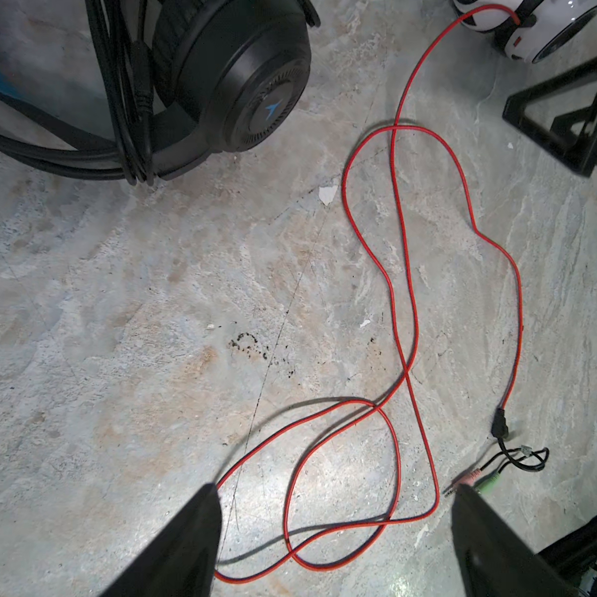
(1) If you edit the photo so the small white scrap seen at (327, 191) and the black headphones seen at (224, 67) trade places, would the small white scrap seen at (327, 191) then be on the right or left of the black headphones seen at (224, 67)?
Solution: left
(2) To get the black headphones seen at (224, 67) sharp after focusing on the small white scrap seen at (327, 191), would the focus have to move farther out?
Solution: no
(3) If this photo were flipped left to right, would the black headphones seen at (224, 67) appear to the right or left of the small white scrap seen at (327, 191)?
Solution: right
